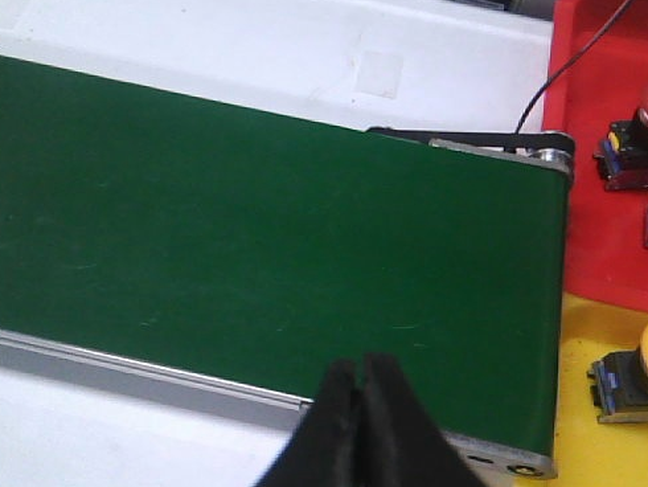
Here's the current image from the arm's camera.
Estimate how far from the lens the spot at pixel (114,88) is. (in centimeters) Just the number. 36.4
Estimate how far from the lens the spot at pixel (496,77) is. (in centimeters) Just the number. 46.3
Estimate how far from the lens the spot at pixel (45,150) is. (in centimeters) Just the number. 34.5
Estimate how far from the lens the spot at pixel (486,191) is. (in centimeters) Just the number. 33.7
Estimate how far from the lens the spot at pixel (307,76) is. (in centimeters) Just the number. 46.2
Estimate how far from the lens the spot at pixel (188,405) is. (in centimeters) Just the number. 35.5
